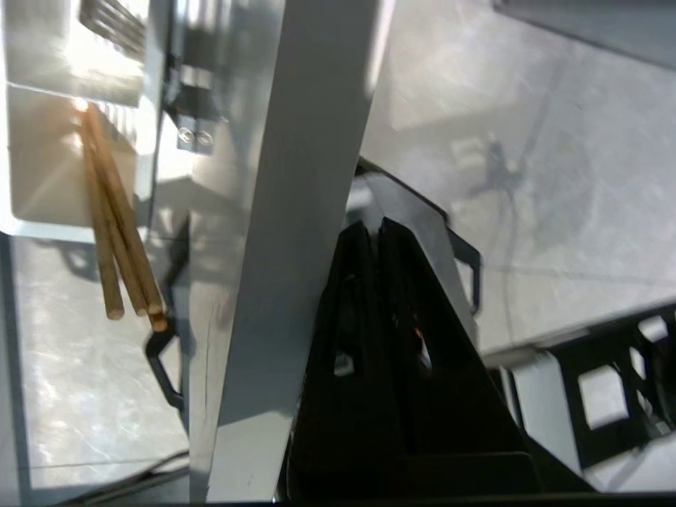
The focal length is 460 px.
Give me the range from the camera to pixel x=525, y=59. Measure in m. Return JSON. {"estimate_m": 0.904}
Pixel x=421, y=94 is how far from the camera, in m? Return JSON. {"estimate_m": 0.895}
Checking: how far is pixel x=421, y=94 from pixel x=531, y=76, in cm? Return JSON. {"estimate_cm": 23.6}
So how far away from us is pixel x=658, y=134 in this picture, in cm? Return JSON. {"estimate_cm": 102.9}
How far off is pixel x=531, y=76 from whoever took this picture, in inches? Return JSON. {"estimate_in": 36.2}
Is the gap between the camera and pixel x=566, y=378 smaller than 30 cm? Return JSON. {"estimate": false}
